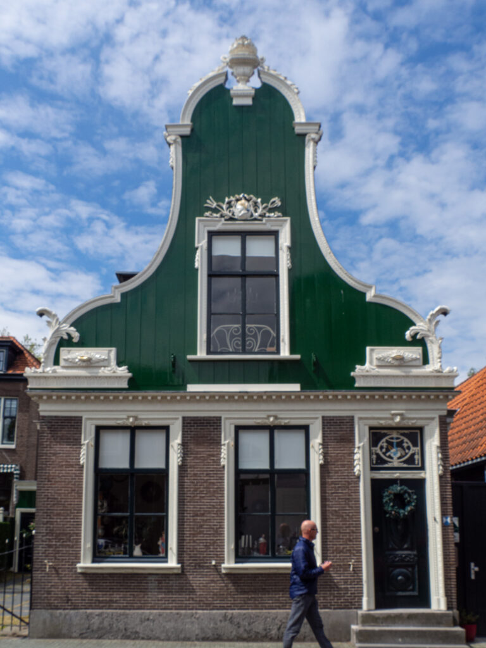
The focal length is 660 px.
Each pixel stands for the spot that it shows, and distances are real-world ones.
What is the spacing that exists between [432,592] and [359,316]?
5102 mm

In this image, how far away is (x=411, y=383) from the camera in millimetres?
12180

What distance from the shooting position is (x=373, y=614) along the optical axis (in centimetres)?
1132

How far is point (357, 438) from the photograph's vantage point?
12008mm

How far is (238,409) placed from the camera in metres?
12.1

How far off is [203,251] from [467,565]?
771 cm

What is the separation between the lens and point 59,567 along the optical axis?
11.7 m

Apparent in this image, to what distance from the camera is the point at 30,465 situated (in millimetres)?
26406

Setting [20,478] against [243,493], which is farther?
[20,478]

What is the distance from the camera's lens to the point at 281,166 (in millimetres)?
13297

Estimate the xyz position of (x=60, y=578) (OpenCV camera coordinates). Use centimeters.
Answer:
(-323, 451, 1166)

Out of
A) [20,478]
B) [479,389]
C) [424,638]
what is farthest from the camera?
[20,478]

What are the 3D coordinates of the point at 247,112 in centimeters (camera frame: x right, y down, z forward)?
(8, -436, 1355)

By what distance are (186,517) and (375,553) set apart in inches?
135

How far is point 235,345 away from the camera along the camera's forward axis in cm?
1255

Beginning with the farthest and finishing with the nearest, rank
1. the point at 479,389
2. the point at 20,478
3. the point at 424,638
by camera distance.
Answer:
1. the point at 20,478
2. the point at 479,389
3. the point at 424,638

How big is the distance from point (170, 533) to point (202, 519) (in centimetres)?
62

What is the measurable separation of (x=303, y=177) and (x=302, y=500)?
6.29 meters

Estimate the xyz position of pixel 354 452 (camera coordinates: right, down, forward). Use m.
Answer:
(2.02, 2.34, 11.98)

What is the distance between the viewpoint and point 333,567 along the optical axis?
38.0 feet

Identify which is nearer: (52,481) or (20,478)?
(52,481)

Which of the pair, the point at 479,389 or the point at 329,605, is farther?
the point at 479,389

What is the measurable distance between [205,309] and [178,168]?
3001mm
